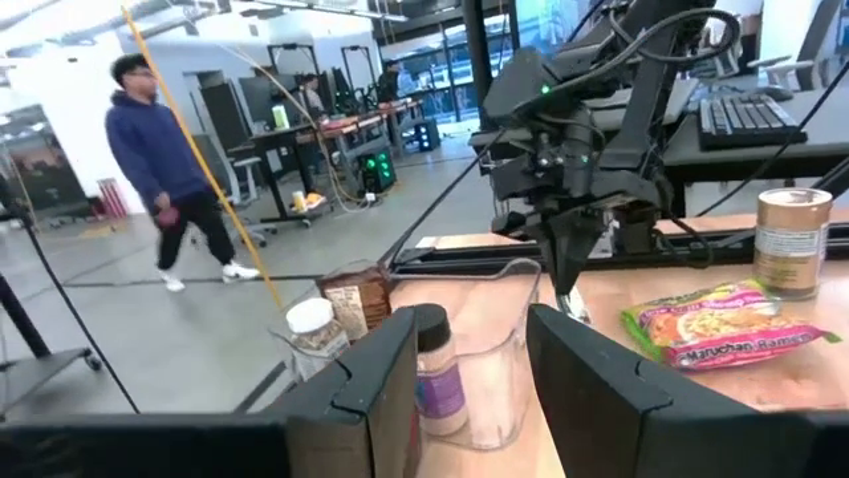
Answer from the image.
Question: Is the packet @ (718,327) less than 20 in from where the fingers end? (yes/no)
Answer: yes

